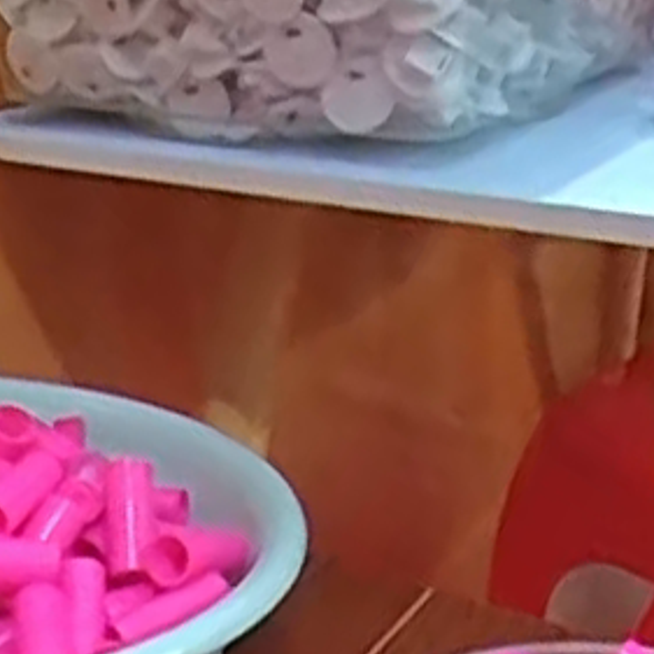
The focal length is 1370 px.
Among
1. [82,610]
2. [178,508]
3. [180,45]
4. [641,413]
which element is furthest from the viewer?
[641,413]

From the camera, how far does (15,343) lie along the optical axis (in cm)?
79.7

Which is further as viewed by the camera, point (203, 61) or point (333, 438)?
point (333, 438)

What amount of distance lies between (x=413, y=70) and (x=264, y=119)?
0.087 meters

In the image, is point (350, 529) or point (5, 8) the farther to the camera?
point (350, 529)

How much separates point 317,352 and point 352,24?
3.284 feet

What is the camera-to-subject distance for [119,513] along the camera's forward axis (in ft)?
1.640

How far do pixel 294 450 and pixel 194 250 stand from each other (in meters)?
0.842

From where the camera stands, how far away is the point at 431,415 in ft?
5.253

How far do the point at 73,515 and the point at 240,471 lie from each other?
8.5 centimetres

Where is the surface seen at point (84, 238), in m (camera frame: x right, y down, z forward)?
(-0.154, -0.056, 0.874)

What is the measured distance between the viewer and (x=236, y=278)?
85.7 centimetres

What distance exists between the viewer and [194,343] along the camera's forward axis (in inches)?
35.10

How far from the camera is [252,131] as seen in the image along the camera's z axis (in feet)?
2.035

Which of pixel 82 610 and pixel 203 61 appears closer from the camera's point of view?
pixel 82 610

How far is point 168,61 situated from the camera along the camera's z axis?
621 millimetres

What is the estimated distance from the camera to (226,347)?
88.5cm

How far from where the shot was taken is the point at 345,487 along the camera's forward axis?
1703 millimetres

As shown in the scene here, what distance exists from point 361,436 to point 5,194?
850mm

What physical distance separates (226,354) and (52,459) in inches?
15.19

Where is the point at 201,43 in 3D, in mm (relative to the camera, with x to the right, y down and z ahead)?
(-56, -126, 604)

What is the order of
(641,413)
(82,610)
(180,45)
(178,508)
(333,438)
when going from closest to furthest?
(82,610) < (178,508) < (180,45) < (641,413) < (333,438)

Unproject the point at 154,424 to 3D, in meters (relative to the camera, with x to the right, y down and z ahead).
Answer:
(-0.074, 0.042, 0.596)
